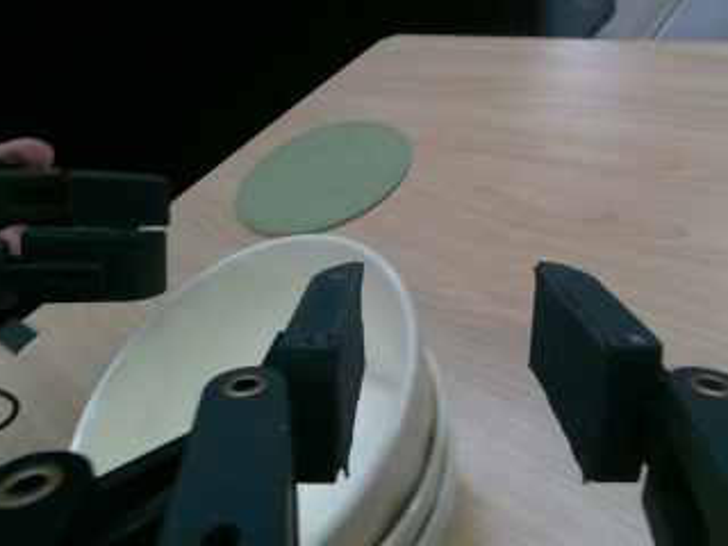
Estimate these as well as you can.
Q1. Verify: the surface at 474,378 has smaller depth from the camera than the surface at 285,310. Reply YES or NO.
A1. NO

Q2. What's the z-distance of the surface at 588,460 from the camera? (Unit: cm) Round it.
A2. Roughly 7 centimeters

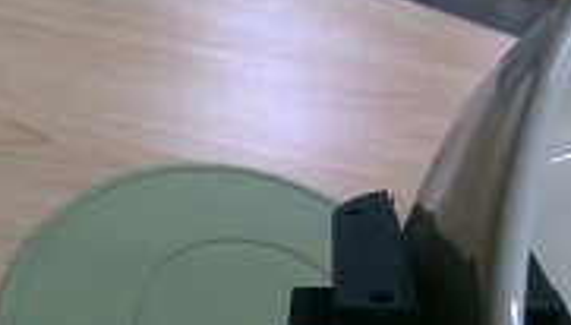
Q3. Verify: the surface at 481,247 has smaller depth from the camera than the surface at 124,222. Reply YES or NO.
A3. YES

Q4. What's the z-distance of the surface at 206,86 from the camera? (Unit: cm) Round it.
A4. Roughly 32 centimeters

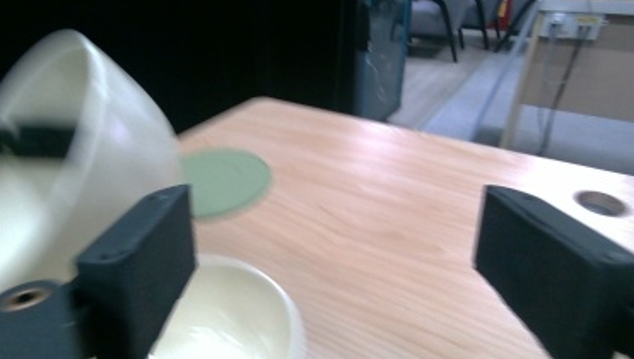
Q5. Verify: the surface at 452,111 has smaller depth from the camera than the surface at 101,21. Reply YES or NO.
A5. NO

Q6. What's the z-distance of the surface at 337,346 from the camera? (Unit: cm) Round it.
A6. Roughly 28 centimeters

